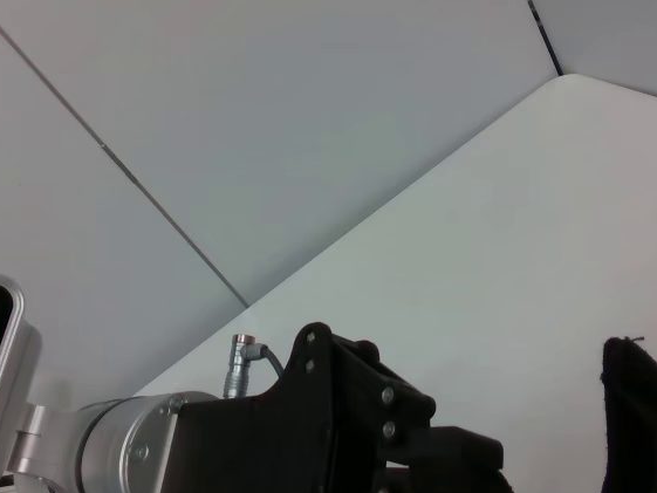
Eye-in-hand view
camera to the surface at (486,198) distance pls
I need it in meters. 0.643 m.
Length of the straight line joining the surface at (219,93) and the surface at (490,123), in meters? 0.287 m.
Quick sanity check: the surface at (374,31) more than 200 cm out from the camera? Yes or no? No.
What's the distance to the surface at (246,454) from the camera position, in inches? 8.4 in.
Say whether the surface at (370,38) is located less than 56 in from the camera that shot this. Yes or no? Yes.
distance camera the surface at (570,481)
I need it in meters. 0.408 m.
